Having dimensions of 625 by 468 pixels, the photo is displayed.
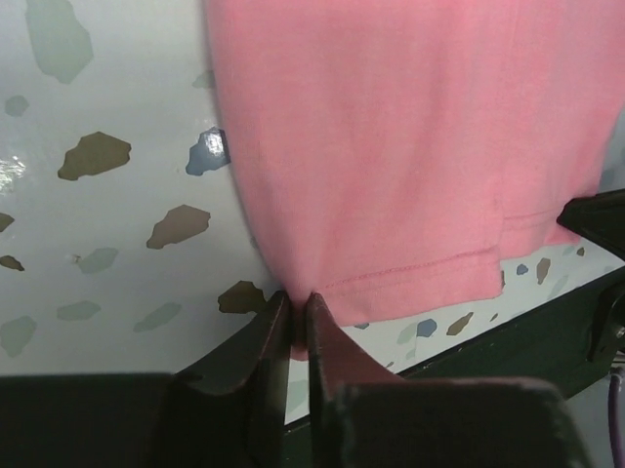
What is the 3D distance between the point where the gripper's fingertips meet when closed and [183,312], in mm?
42

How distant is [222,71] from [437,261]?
116 mm

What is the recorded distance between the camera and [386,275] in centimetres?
16.0

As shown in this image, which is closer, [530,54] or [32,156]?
[32,156]

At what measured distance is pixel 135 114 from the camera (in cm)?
10.2

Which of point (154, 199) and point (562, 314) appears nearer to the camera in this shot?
point (154, 199)

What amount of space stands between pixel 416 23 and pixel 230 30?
6.2 centimetres

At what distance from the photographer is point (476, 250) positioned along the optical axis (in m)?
0.17

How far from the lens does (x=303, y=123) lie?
0.395ft

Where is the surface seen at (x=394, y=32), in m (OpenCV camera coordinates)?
(0.024, -0.066, 0.122)

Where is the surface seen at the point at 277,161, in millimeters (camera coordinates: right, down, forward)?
(-13, -24, 121)

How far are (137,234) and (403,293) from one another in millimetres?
107

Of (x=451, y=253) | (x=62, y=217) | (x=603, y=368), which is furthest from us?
(x=603, y=368)

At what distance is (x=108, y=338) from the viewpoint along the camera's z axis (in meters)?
0.13

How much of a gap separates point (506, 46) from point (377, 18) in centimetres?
6.1

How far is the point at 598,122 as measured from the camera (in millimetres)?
185

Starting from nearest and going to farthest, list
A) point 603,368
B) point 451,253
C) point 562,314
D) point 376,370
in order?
1. point 376,370
2. point 451,253
3. point 562,314
4. point 603,368

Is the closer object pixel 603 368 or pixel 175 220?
pixel 175 220

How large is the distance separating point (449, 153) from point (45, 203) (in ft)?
0.45

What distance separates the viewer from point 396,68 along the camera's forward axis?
0.13 meters

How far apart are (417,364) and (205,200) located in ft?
0.51

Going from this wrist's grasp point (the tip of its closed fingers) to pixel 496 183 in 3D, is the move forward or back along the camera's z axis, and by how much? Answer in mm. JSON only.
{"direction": "forward", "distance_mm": 21}

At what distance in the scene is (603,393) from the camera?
0.37 metres

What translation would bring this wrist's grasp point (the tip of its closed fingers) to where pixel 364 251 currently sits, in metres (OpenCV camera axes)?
(0.026, -0.019, 0.003)

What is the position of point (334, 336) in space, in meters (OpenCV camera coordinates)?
(0.004, 0.026, 0.097)

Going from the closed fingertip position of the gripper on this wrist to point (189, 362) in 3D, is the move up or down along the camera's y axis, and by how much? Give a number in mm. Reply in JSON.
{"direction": "down", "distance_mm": 23}

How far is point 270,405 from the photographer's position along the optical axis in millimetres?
102
